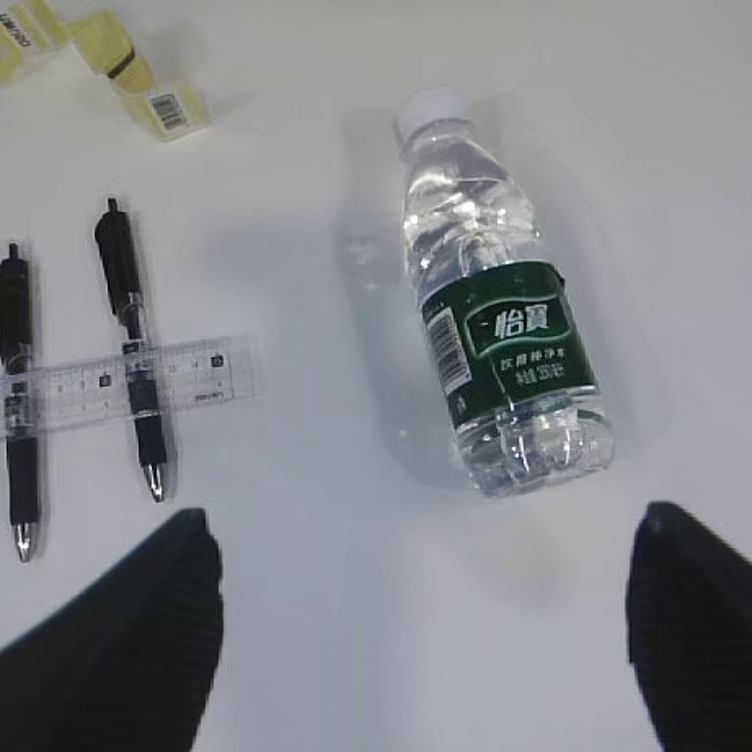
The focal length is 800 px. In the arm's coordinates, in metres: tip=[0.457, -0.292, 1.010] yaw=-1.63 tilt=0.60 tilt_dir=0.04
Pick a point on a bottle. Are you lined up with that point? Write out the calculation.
Bottle: pixel (517, 382)
Where the gripper would land if it went straight down: (443, 507)
Gap right in the picture ≈ 0.029 m
Gap up in the picture ≈ 0.046 m
Picture right, in the arm's axes = (cos(yaw), sin(yaw)) = (cos(-1.63), sin(-1.63)) = (-0.059, -0.998)
Picture up, in the arm's axes = (-sin(yaw), cos(yaw)) = (0.998, -0.059)
Move = gap right × picture right + gap up × picture up = 0.029 × (-0.059, -0.998) + 0.046 × (0.998, -0.059) = (0.044, -0.032) m
Target = tip + move = (0.457, -0.292) + (0.044, -0.032) = (0.501, -0.324) m
Distance to move = √(0.044² + (-0.032)²) = 0.054 m
Lined up (within 0.02 m)? 0.054 ≥ 0.02, so no
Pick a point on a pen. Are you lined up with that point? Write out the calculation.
Pen: pixel (113, 229)
Where the gripper would land if it went straight down: (443, 507)
Gap right in the picture ≈ -0.153 m
Gap up in the picture ≈ 0.130 m
Picture right, in the arm's axes = (cos(yaw), sin(yaw)) = (cos(-1.63), sin(-1.63)) = (-0.059, -0.998)
Picture up, in the arm's axes = (-sin(yaw), cos(yaw)) = (0.998, -0.059)
Move = gap right × picture right + gap up × picture up = -0.153 × (-0.059, -0.998) + 0.130 × (0.998, -0.059) = (0.139, 0.145) m
Target = tip + move = (0.457, -0.292) + (0.139, 0.145) = (0.596, -0.147) m
Distance to move = √(0.139² + 0.145²) = 0.201 m
Lined up (within 0.02 m)? 0.201 ≥ 0.02, so no
